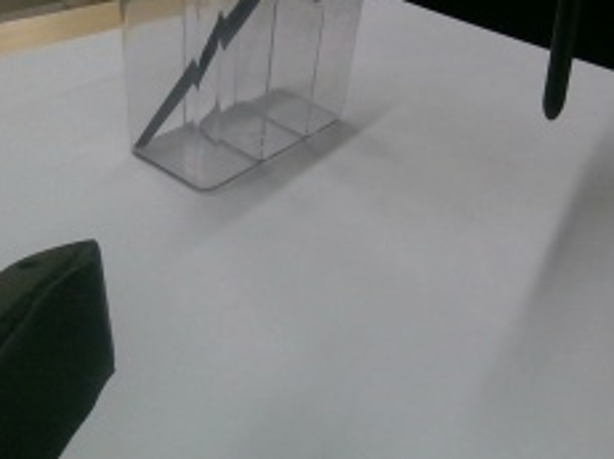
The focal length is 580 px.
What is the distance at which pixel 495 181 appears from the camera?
13.36 inches

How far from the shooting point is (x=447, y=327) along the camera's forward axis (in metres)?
0.242

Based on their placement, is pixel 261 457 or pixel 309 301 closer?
pixel 261 457

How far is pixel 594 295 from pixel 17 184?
0.282 meters

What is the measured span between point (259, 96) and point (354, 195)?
72mm

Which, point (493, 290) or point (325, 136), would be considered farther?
point (325, 136)

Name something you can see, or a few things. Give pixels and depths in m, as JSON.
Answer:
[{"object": "holder", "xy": [235, 65], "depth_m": 0.264}]

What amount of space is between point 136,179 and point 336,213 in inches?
4.05

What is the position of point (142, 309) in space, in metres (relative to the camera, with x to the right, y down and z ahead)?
(-0.065, 0.031, 0.231)

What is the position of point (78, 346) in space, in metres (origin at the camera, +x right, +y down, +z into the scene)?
(-0.031, 0.016, 0.080)

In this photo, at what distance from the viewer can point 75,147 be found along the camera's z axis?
313mm

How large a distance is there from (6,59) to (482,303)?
33.5cm

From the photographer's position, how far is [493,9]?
86.0cm

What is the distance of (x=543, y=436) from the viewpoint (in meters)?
0.204

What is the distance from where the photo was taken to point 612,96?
46.9 centimetres

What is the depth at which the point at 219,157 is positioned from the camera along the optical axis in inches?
11.40

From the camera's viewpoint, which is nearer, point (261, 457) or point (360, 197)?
point (261, 457)

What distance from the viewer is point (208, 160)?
28.5 centimetres
